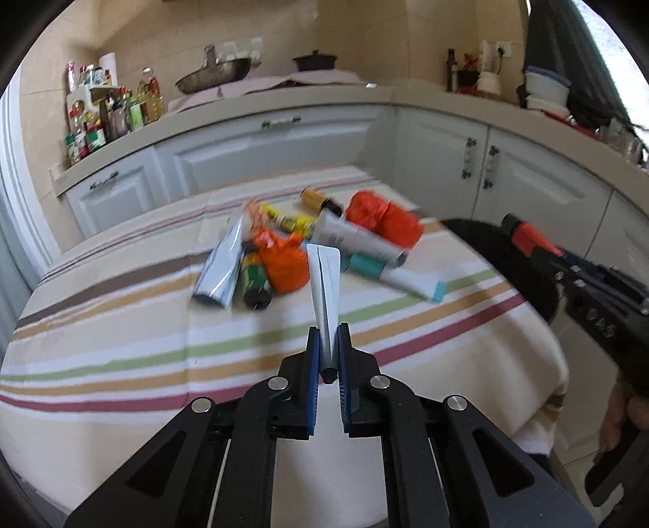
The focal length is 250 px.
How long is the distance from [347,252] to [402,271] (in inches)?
2.14

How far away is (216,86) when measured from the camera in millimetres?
638

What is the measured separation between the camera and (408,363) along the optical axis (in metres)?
0.155

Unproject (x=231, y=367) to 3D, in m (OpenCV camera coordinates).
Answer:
(-0.069, 0.068, 0.158)

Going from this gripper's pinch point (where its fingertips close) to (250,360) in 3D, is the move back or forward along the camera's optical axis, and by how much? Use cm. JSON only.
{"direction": "forward", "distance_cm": 3.3}

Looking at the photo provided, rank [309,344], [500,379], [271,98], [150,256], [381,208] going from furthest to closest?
1. [271,98]
2. [150,256]
3. [381,208]
4. [500,379]
5. [309,344]

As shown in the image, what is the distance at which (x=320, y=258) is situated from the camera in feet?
0.432

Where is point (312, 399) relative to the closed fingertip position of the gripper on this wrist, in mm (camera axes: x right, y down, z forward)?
(-5, 7, -56)

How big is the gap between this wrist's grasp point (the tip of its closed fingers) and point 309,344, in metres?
0.029

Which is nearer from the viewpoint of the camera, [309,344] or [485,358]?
[309,344]

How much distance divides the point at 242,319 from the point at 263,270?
46mm

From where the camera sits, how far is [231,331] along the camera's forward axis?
18.4 centimetres

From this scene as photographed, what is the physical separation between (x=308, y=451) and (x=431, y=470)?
9.8cm

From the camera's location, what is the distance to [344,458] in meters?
0.110

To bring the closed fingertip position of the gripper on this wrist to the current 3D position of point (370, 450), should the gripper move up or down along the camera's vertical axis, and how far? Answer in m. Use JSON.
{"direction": "down", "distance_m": 0.065}

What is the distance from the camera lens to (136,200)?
0.590m

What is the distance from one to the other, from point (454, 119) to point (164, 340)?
30.40 inches

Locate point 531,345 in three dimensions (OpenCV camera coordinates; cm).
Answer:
(16.9, 6.0, 14.8)

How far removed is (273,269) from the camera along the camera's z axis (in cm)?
20.6

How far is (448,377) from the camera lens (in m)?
0.143

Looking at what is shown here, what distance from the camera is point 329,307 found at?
11.8 centimetres

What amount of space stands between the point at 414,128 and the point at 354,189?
20.93 inches

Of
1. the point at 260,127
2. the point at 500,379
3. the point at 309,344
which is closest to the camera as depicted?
the point at 309,344

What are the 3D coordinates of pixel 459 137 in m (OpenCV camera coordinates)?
(0.363, -0.372, 0.544)

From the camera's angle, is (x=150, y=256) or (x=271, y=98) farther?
(x=271, y=98)

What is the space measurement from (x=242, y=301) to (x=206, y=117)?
63.1 cm
